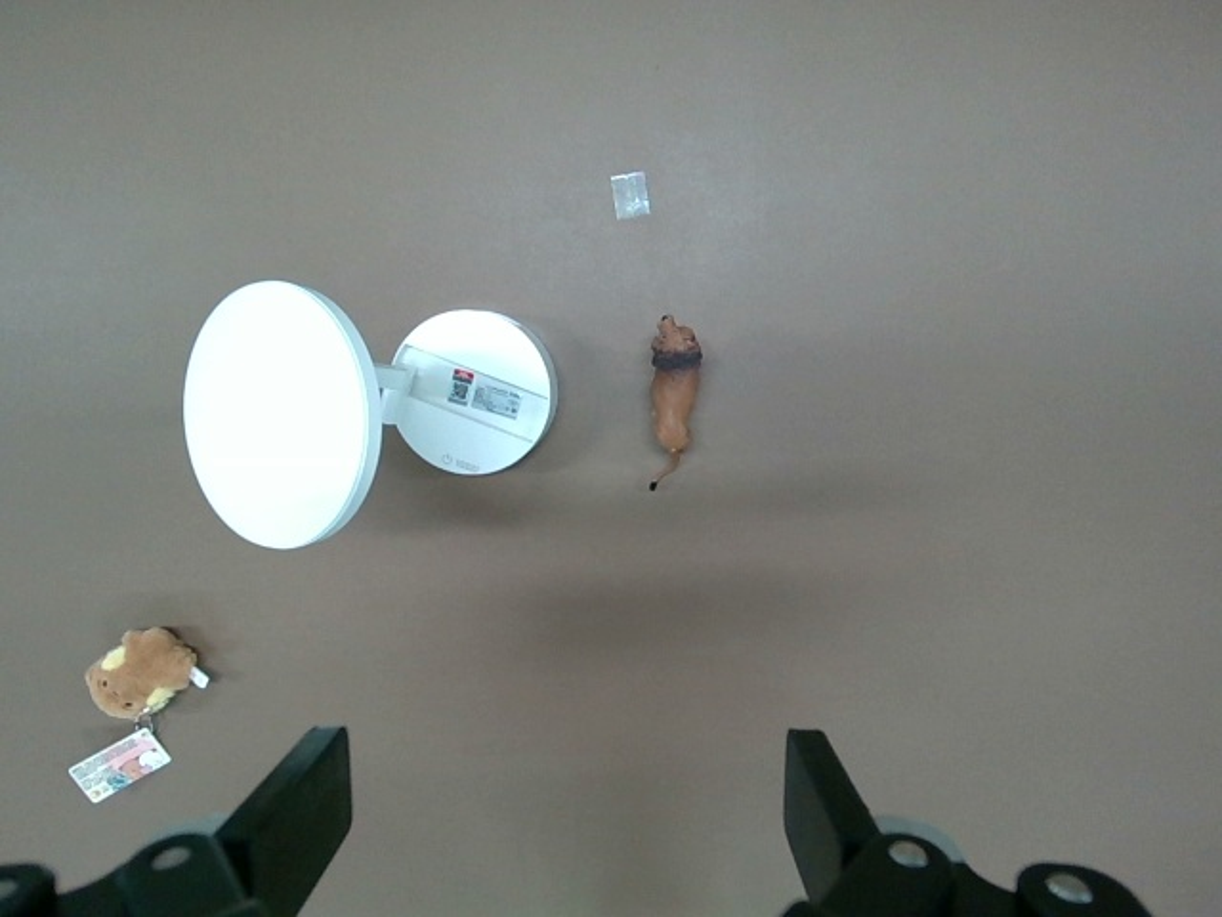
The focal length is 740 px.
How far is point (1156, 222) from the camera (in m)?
0.51
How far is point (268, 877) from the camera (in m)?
0.12
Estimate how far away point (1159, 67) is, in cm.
49.1
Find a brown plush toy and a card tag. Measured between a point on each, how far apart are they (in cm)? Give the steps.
Brown plush toy: pixel (142, 673), depth ≈ 58.8 cm
Card tag: pixel (107, 772), depth ≈ 63.3 cm
Gap across the image ≈ 11.4 cm
Depth gap = 63.3 - 58.8 = 4.5 cm
Straight-line distance = √(gap across the image² + depth gap²) = √(11.4² + 4.5²) = 12.3 cm
